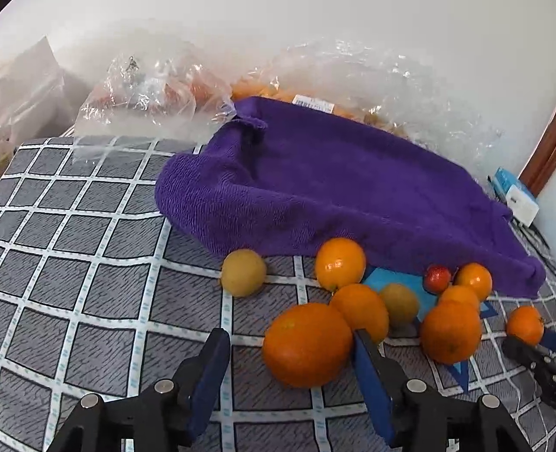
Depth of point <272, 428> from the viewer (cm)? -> 9.0
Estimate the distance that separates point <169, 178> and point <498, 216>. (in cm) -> 35.8
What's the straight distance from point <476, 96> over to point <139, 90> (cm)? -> 60.3
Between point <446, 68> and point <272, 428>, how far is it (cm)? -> 59.4
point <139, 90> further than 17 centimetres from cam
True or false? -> true
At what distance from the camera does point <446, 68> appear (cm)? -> 37.8
